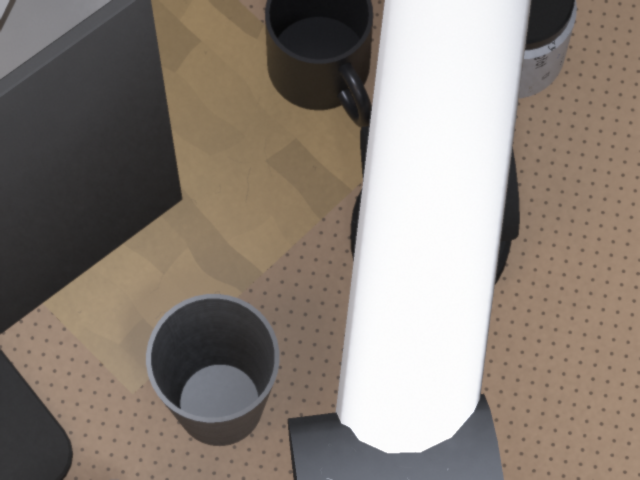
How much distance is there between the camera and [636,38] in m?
1.586

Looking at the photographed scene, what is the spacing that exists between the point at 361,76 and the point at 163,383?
269 millimetres

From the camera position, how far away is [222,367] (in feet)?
4.928

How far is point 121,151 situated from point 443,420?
0.390m

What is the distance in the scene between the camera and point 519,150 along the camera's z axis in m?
1.558

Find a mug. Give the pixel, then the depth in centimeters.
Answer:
(321, 40), 158.0 centimeters

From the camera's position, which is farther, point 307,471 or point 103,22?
point 103,22

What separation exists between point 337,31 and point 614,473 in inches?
14.43

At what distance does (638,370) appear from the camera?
1.507m

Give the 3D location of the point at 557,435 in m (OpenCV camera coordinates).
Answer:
(0.158, 0.130, 1.492)

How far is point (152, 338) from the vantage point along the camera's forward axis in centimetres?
139.5

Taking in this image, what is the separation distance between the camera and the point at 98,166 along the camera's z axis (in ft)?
4.287

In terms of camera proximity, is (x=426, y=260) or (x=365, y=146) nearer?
(x=426, y=260)

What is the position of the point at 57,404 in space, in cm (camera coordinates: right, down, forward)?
(-17.6, 11.0, 149.8)

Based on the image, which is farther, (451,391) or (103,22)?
(103,22)

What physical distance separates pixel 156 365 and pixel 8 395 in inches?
5.26

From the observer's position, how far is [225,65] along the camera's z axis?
1.578 meters

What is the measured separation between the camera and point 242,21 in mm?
1589
